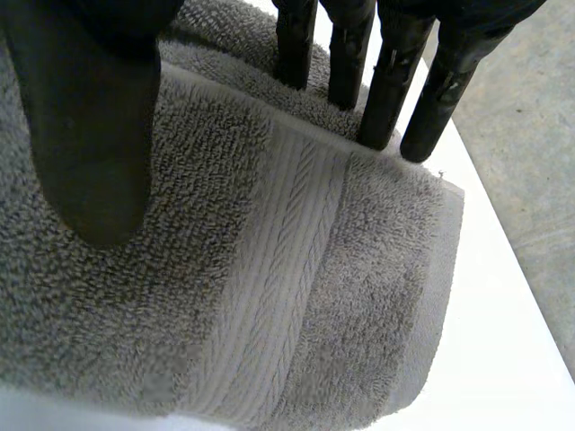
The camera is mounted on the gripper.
Q: Could you estimate how far pixel (495, 85) is from the camera?
A) 63.3 cm
B) 89.0 cm
A: A
Q: Could you estimate how far pixel (469, 252) is from the camera?
A) 10.3 cm
B) 44.0 cm
C) 21.3 cm
A: B
Q: Could you estimate how far pixel (457, 117) is from the camera?
A) 45.0 cm
B) 67.7 cm
A: B
Q: Could you estimate how far pixel (477, 388) is from the camera?
A) 68.8 cm
B) 143.9 cm
C) 32.9 cm
D) 15.8 cm
A: C
Q: Could you estimate how far pixel (519, 94) is from the camera?
A) 109.8 cm
B) 201.1 cm
C) 60.0 cm
D) 368.3 cm
A: C
Q: Could you estimate how far pixel (546, 89) is from the camera?
A) 7.4 cm
B) 28.8 cm
C) 56.9 cm
D) 14.6 cm
A: C
